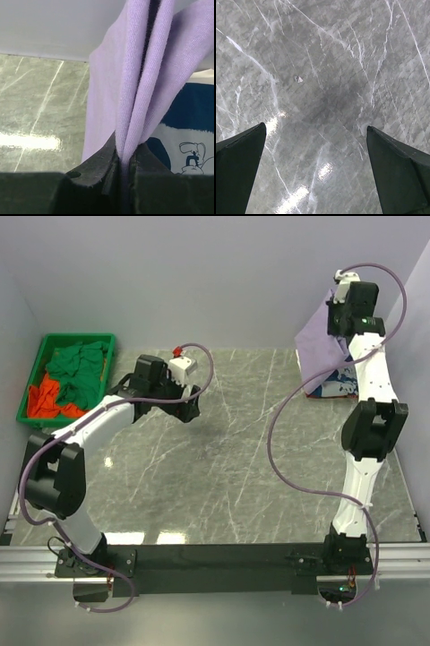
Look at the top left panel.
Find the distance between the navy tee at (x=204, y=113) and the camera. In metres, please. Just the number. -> 0.328
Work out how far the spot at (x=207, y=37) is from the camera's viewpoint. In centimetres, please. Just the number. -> 9.9
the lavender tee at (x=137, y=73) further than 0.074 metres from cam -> Yes
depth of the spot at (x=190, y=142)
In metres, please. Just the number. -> 0.315
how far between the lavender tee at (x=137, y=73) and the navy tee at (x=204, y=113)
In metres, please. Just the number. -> 0.274
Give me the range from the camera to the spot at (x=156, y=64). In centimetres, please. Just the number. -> 9.0
